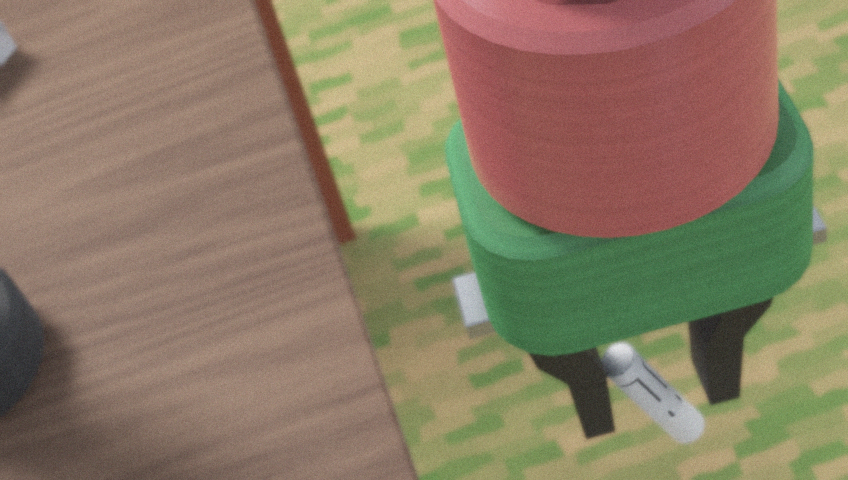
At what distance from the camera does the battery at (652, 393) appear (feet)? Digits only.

1.3

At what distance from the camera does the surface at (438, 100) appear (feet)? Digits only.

5.7

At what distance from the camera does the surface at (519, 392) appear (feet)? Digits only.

4.9

